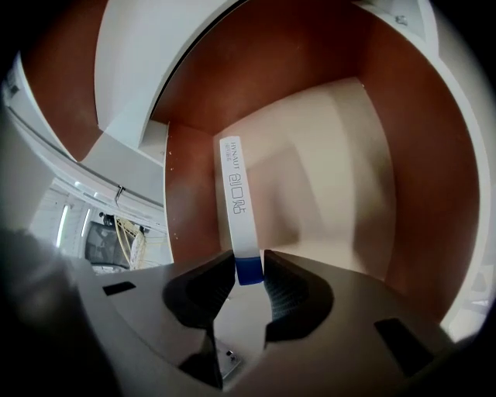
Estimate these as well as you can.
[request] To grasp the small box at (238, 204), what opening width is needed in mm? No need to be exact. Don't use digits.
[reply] twenty-one millimetres
